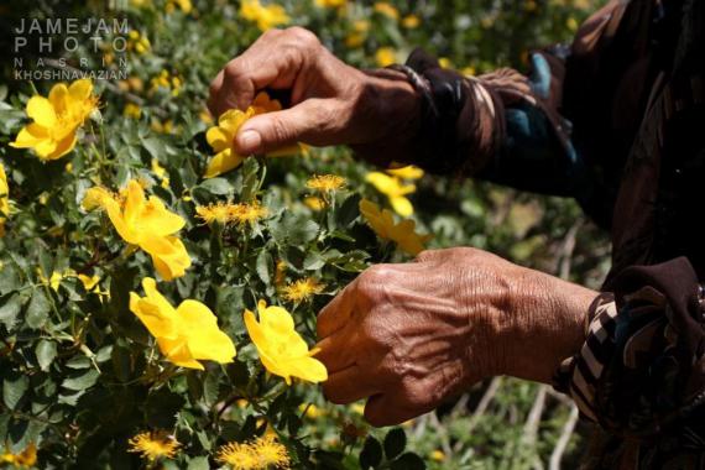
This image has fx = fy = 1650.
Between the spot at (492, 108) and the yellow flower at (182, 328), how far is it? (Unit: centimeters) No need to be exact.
The yellow flower at (182, 328) and the spot at (492, 108) are 48 centimeters apart.
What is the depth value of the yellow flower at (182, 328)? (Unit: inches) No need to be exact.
The camera is separated from the yellow flower at (182, 328) by 35 inches.
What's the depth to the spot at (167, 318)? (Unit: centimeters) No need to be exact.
Looking through the camera, the spot at (167, 318) is about 87 centimeters away.
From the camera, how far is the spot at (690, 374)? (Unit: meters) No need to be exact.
The distance from the camera to the spot at (690, 374) is 0.91 meters.
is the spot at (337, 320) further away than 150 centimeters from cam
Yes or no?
no
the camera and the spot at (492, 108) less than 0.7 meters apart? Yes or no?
no
